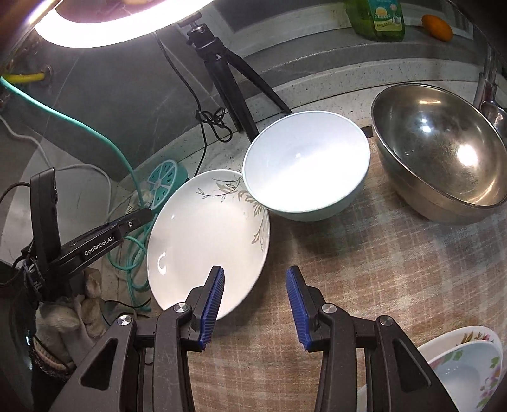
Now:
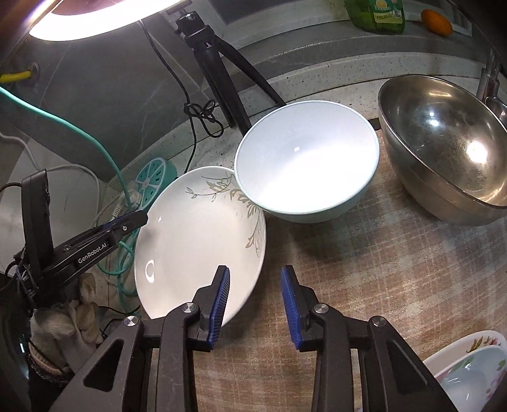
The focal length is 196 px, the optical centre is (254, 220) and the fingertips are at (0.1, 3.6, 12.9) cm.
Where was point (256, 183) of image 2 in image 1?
[261, 185]
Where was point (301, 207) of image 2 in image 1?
[299, 206]
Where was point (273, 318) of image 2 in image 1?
[275, 308]
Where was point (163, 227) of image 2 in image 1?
[174, 225]
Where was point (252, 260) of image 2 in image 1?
[257, 255]
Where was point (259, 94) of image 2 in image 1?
[265, 101]
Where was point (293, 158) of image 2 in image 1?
[295, 162]
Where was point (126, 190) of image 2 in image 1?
[139, 190]
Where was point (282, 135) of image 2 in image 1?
[286, 142]
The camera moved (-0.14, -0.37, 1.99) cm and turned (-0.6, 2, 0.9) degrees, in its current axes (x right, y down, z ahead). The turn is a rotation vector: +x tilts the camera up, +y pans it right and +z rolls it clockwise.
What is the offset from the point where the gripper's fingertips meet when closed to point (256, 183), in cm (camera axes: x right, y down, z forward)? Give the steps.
Match in image 1: (261, 185)
Lens distortion: small
With the camera's turn undone = (261, 185) rotated by (0.6, -2, -0.9) degrees = (254, 183)
Disparity in x = 254 − 256 = -2 px, too small to triangulate
Estimated depth ≈ 14.0 cm
Right of the camera = (x − centre x) × depth / focal length = (256 − 254) × 14.0 / 196 = 0.1 cm
Down from the camera = (y − centre y) × depth / focal length = (183 − 220) × 14.0 / 196 = -2.6 cm
Offset = (right, down, depth) − fingertips = (0.1, -2.6, 14.0) − (0.1, 3.6, 12.9) = (0.0, -6.2, 1.1) cm
Between the fingers? no
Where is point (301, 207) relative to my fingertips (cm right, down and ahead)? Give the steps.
Match in image 1: (299, 206)
Lens distortion: small
With the camera's turn undone = (299, 206) rotated by (0.6, -2, -0.9) degrees = (292, 203)
Disparity in x = 292 − 301 = -9 px, too small to triangulate
Estimated depth ≈ 11.5 cm
Right of the camera = (x − centre x) × depth / focal length = (301 − 254) × 11.5 / 196 = 2.8 cm
Down from the camera = (y − centre y) × depth / focal length = (207 − 220) × 11.5 / 196 = -0.8 cm
Offset = (right, down, depth) − fingertips = (2.8, -0.8, 11.5) − (0.1, 3.6, 12.9) = (2.7, -4.4, -1.4) cm
Between the fingers? no
